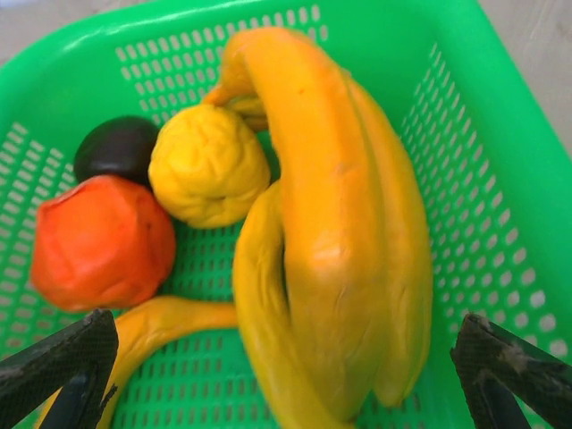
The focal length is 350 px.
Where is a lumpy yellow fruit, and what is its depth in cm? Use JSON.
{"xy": [207, 164], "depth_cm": 18.4}
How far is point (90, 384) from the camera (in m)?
0.081
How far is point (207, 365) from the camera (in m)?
0.189
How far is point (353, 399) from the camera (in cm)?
12.1
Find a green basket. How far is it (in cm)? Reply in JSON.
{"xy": [500, 223], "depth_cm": 12.6}
